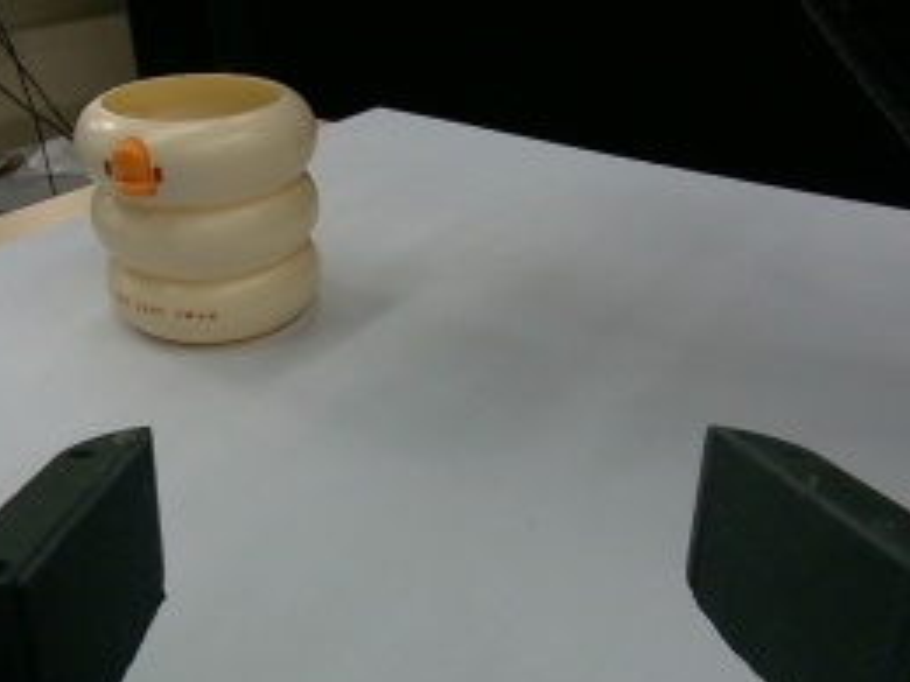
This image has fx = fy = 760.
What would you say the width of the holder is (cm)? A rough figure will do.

10 cm.

